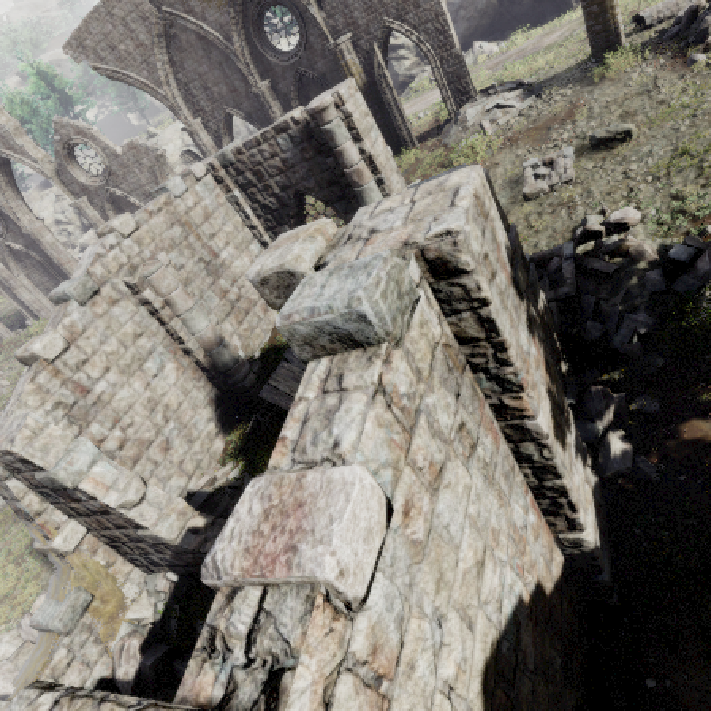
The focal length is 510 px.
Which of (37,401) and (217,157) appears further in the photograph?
(217,157)

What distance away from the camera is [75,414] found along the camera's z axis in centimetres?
1111

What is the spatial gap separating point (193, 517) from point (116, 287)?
5.74 m

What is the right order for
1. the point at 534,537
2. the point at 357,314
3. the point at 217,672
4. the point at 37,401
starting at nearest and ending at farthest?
the point at 217,672, the point at 357,314, the point at 534,537, the point at 37,401

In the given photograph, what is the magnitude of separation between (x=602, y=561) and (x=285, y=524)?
17.3ft

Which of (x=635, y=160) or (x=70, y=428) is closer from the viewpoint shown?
(x=70, y=428)

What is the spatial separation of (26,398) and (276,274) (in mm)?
8243

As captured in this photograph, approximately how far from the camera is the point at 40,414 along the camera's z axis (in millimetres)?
10548

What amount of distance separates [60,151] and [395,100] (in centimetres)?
1613

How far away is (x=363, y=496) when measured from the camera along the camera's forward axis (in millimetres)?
2494

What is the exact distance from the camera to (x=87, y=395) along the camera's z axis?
37.4 feet

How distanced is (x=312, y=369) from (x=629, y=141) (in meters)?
12.8

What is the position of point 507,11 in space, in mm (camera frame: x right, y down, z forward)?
(8357, -18741, 26855)

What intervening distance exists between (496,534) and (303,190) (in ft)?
43.6

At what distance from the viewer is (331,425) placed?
2905 millimetres

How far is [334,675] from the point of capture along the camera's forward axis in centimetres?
220

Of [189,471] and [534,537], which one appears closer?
[534,537]

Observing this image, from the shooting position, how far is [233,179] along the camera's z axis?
1595 cm

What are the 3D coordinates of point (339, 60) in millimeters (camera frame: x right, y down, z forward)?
(-517, -10817, 18593)

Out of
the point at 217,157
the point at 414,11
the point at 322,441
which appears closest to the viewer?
the point at 322,441

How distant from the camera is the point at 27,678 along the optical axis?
393 inches

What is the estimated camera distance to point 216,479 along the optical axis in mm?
13150

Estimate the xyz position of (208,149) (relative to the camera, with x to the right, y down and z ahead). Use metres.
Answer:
(-6.49, -9.21, 23.17)
